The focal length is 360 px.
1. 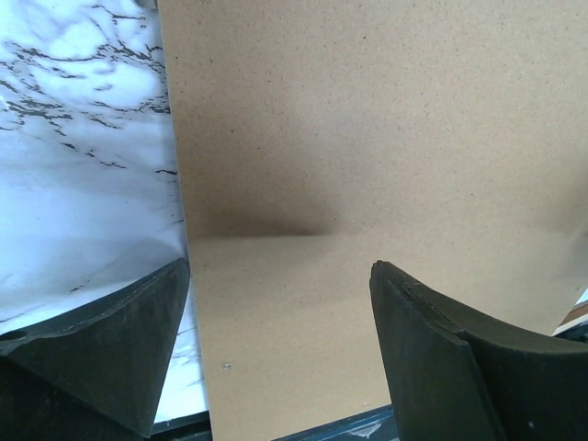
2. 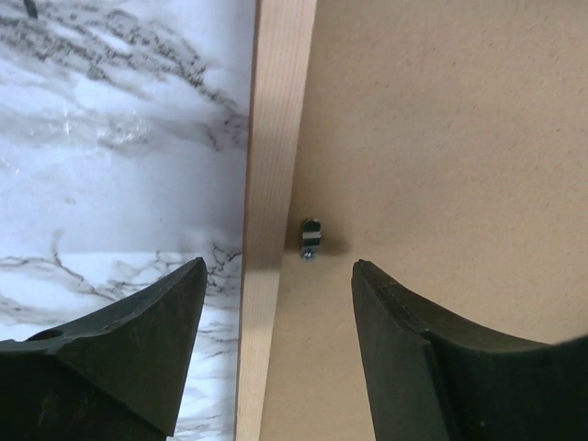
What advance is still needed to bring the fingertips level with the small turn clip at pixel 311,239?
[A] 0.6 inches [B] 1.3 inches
[A] 0.6 inches
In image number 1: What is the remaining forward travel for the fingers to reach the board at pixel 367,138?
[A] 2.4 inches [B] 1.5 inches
[B] 1.5 inches
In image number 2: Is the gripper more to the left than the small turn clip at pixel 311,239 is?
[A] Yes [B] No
[A] Yes
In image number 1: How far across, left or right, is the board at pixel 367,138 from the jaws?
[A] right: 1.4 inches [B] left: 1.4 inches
[A] right: 1.4 inches
